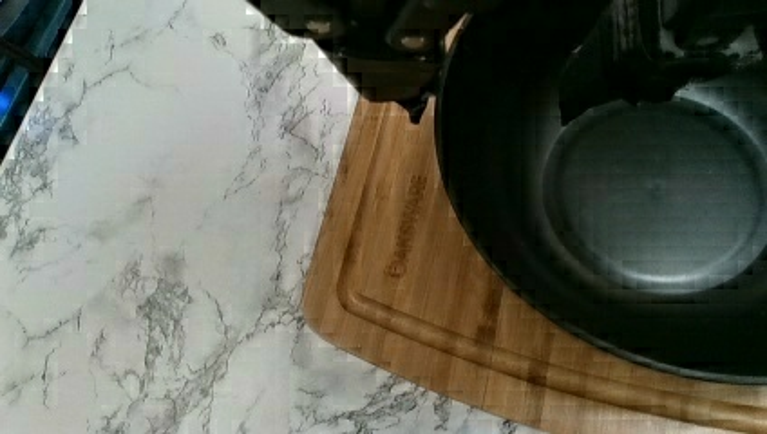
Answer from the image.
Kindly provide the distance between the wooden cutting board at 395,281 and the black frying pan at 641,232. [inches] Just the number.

4.1

